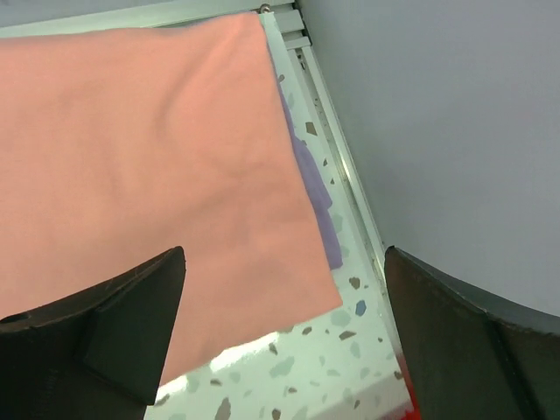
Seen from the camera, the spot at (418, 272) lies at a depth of 11.2 centimetres.
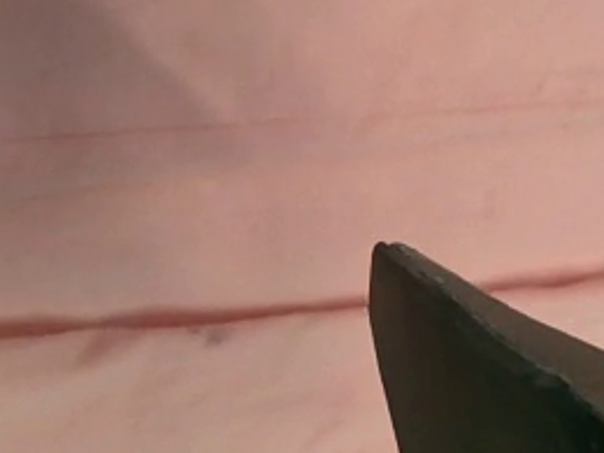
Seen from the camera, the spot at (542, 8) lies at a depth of 20.8 centimetres.
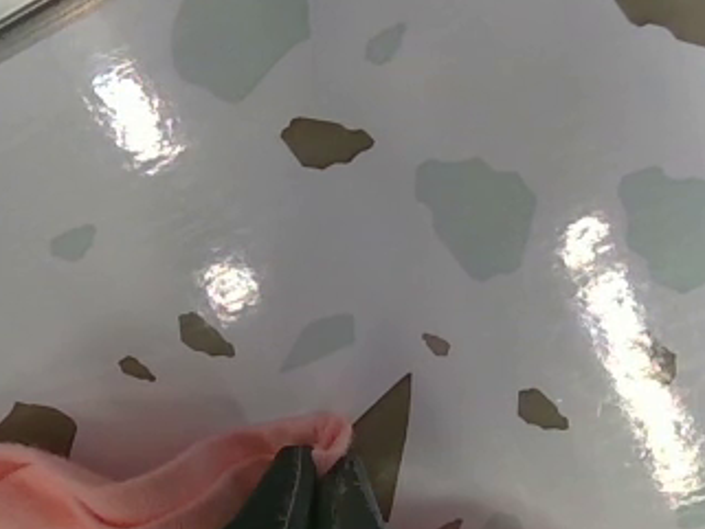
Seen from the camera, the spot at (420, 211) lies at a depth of 13.5 centimetres.
